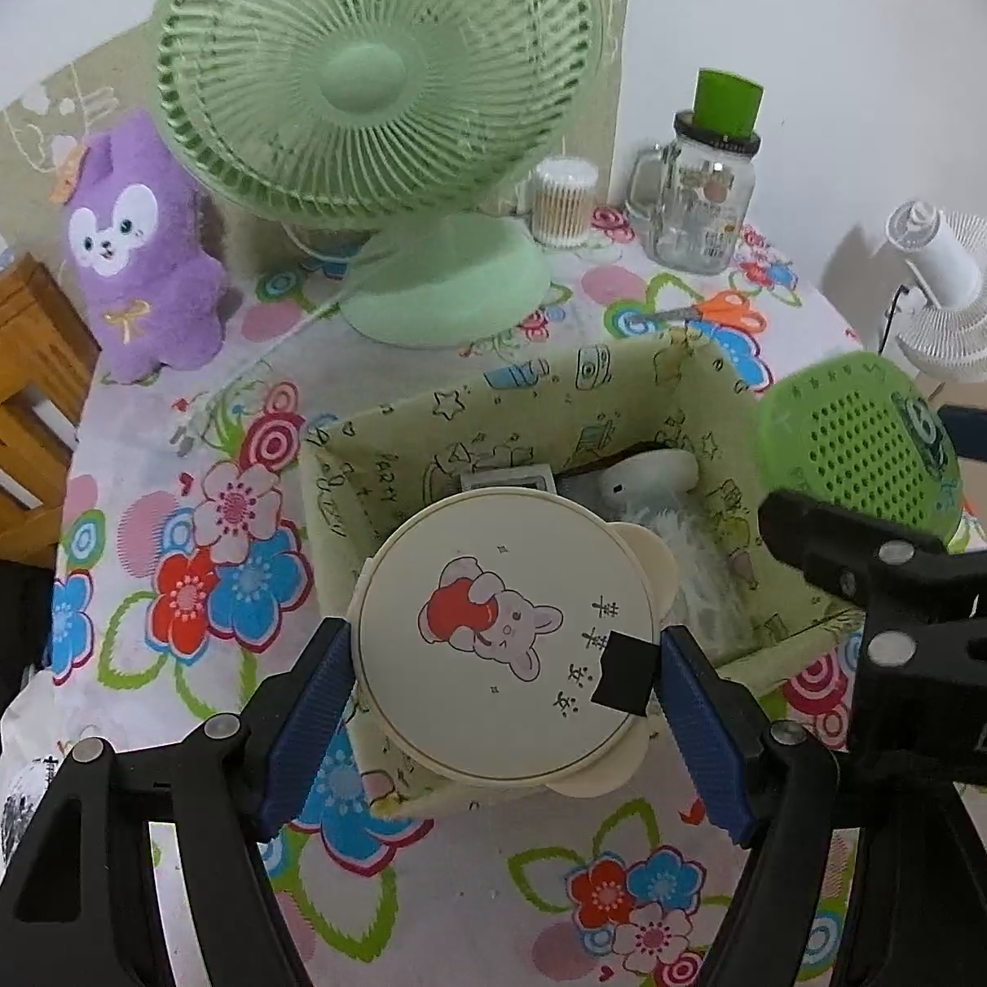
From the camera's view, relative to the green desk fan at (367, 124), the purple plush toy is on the left.
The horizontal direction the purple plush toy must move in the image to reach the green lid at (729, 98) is right.
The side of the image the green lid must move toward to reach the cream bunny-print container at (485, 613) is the left.
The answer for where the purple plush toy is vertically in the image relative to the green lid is down.
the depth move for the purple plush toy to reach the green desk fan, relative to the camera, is closer
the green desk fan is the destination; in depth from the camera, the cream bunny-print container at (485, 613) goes farther
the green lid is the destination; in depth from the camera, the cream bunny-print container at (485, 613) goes farther
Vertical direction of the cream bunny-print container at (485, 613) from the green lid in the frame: down
